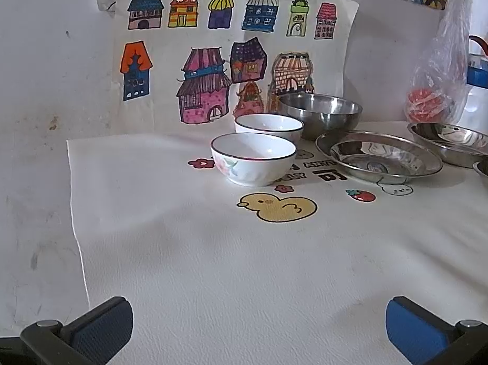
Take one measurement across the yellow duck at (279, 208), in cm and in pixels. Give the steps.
Physical size ≈ 7.1 cm
Opposite edges: (238, 204), (314, 212)
Size in pixels = √((314 - 238)² + (212 - 204)²) = 76 px
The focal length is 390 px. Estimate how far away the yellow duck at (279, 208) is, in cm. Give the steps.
Depth = focal length × physical size / size in pixels = 390 × 7.1 / 76 = 36.4 cm
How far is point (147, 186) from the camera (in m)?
0.392
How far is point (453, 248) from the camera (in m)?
0.315
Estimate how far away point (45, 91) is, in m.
0.459
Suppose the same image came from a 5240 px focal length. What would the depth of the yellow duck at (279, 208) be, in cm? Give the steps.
Depth = focal length × physical size / size in pixels = 5240 × 7.1 / 76 = 489.5 cm
